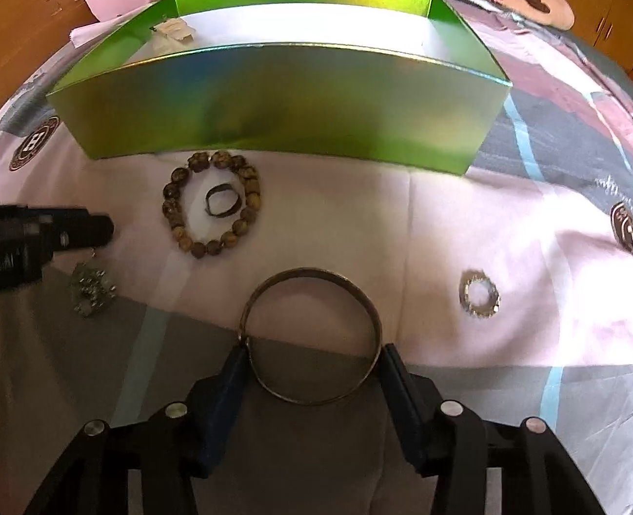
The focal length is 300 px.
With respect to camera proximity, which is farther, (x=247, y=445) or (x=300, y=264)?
(x=300, y=264)

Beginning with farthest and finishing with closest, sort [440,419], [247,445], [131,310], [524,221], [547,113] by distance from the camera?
[547,113] → [524,221] → [131,310] → [247,445] → [440,419]

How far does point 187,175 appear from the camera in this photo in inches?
6.38

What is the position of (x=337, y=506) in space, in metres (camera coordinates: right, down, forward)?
(0.009, 0.103, 0.092)

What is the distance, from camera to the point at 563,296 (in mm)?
129

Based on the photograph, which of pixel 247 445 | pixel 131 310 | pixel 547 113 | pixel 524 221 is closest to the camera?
pixel 247 445

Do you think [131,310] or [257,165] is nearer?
[131,310]

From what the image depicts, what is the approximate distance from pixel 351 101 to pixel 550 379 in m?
0.17

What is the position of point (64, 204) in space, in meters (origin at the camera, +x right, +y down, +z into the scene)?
(-0.186, -0.043, 0.161)

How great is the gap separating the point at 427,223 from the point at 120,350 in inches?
6.73

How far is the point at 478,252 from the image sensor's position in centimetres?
14.3

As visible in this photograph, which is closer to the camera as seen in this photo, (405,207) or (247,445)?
(247,445)

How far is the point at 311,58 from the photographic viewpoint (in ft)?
0.37

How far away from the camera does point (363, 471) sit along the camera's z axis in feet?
0.33

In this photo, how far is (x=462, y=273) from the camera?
138 mm

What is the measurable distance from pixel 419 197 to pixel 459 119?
50 millimetres

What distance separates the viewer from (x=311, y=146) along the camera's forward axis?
0.17 meters

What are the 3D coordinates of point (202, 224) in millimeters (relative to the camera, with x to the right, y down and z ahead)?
(-60, -18, 151)

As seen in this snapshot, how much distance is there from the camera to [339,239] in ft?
0.48

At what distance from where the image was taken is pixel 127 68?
112 millimetres

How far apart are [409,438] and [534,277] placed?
0.12 m

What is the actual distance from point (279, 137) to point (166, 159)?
0.08 m

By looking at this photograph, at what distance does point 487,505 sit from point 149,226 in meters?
0.23
